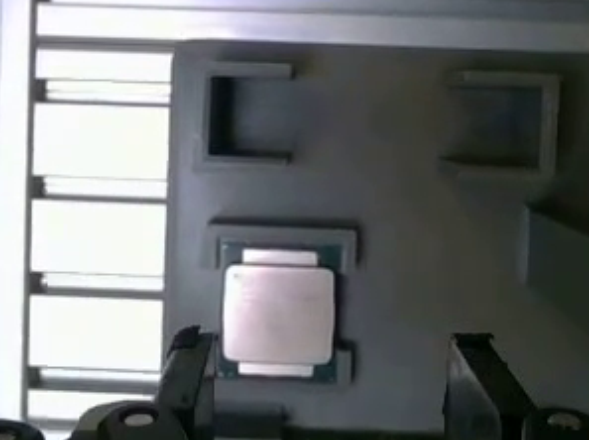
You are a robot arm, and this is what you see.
the grey fixture plate at 429,211 depth (from camera):
12.2 in
breadth of the cpu at 280,314:
1.7 in
